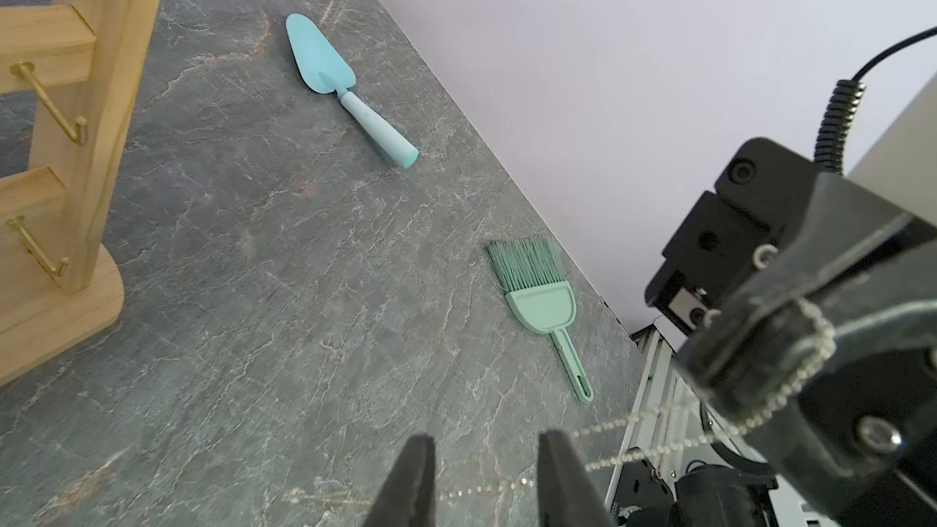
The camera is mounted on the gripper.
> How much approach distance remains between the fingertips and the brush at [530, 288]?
~371 mm
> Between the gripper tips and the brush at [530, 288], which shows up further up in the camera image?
The brush at [530, 288]
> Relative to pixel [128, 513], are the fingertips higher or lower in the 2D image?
Higher
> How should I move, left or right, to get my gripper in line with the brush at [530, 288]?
Right
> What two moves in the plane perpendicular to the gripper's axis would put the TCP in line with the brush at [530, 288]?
Right 63 mm, down 235 mm
